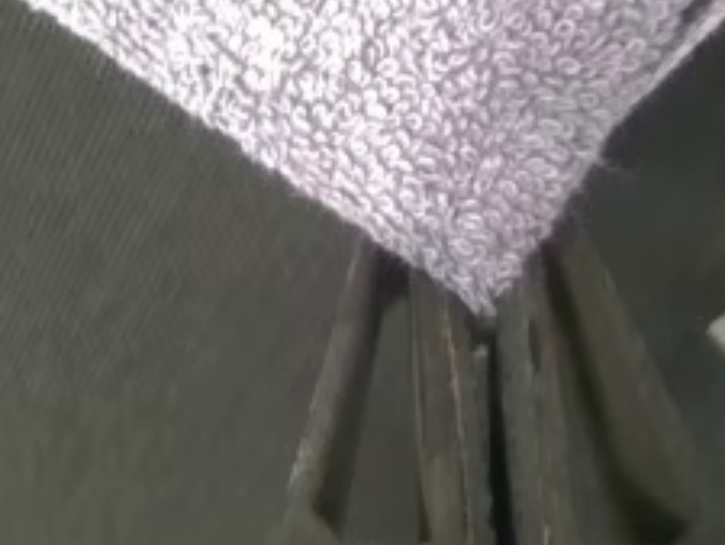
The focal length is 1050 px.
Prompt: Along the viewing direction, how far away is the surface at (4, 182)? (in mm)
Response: Around 149 mm.

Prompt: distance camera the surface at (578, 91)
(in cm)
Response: Around 12.2 cm.

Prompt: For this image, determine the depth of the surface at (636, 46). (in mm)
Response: Around 121 mm.

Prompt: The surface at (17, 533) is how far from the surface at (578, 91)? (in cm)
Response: Around 12.8 cm.

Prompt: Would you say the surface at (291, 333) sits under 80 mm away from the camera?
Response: No.

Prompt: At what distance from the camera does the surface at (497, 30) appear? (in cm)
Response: Around 12.2 cm.

